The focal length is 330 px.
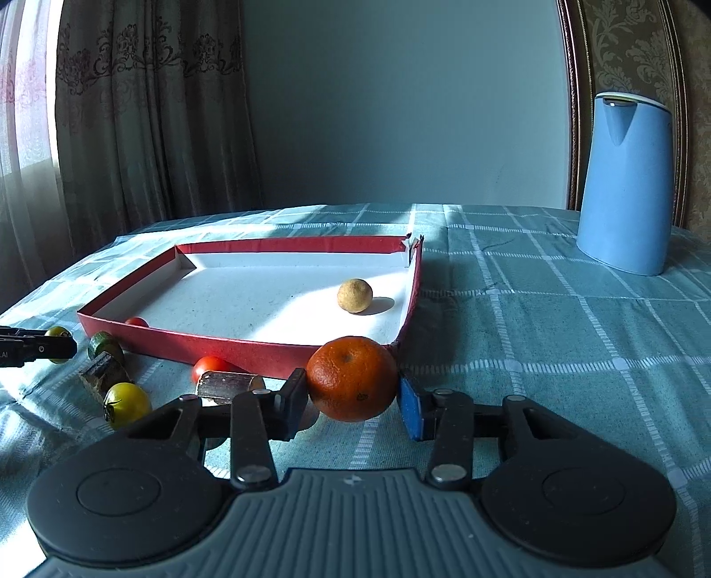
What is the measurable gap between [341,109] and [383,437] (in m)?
1.188

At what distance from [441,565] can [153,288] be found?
428 mm

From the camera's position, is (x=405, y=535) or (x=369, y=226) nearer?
(x=405, y=535)

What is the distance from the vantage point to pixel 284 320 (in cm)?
28.3

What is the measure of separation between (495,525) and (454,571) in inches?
0.46

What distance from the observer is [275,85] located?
1135mm

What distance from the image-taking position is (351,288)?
0.903 ft

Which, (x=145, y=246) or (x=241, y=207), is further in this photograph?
(x=241, y=207)

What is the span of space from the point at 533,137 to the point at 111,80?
133.5 cm

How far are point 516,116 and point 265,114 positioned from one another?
0.974 meters

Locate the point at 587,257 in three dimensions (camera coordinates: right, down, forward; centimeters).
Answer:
(31.6, -5.2, 36.3)

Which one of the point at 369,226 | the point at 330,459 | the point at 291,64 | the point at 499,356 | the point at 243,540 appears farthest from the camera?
the point at 291,64

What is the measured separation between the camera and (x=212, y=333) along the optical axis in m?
0.272

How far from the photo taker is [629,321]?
22.5cm

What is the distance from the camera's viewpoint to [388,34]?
876mm

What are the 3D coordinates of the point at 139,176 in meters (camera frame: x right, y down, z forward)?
(-0.667, -0.378, 0.846)

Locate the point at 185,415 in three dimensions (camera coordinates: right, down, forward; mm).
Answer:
(-44, 31, 75)

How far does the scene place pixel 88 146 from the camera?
2.388 feet

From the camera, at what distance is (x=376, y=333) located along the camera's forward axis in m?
0.256

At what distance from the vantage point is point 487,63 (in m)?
0.788

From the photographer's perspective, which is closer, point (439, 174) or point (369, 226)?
point (369, 226)

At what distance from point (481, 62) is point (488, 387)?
104.7 cm

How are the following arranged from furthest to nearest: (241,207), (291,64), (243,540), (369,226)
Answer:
(241,207) → (291,64) → (369,226) → (243,540)
